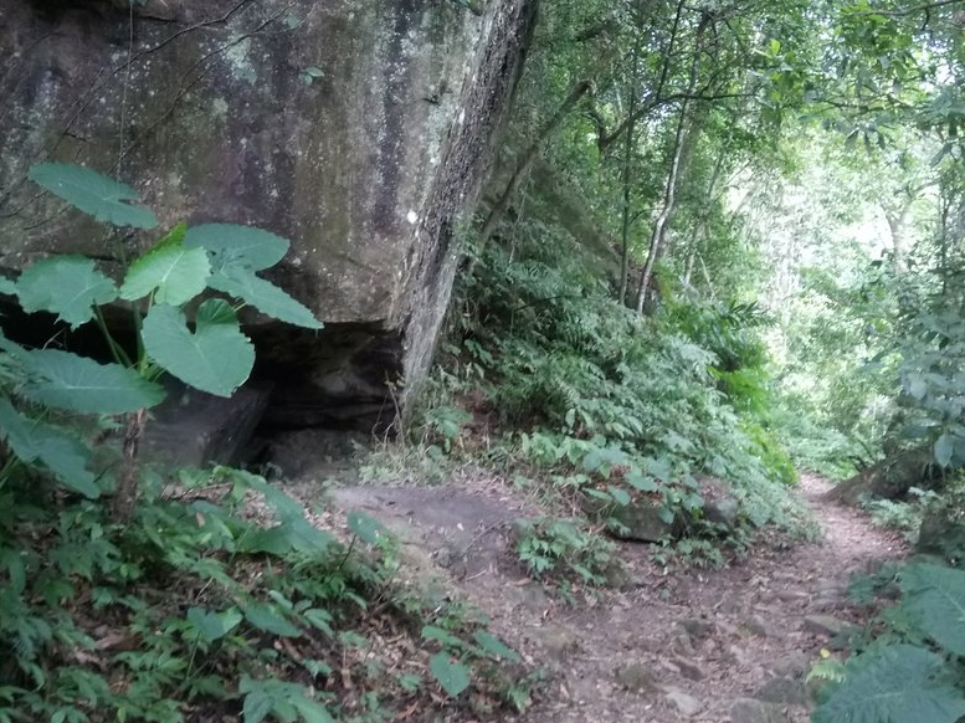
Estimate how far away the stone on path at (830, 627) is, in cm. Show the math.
Edge pixels: (804, 619), (850, 630)
Physical span ~ 29.3 cm
Apparent span = sqrt((850 - 804)**2 + (630 - 619)**2) = 47 px
Focal length ~ 920 px
Depth = focal length * physical span / apparent span = 920 * 29.3 / 47 = 573.5 cm
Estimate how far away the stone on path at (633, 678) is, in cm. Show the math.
Edge pixels: (614, 677), (656, 677)
Physical span ~ 22.0 cm
Apparent span = 656 - 614 = 42 px
Depth = focal length * physical span / apparent span = 920 * 22.0 / 42 = 481.9 cm
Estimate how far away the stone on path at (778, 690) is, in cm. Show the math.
Edge pixels: (755, 692), (808, 698)
Physical span ~ 26.9 cm
Apparent span = sqrt((808 - 755)**2 + (698 - 692)**2) = 53 px
Depth = focal length * physical span / apparent span = 920 * 26.9 / 53 = 466.9 cm
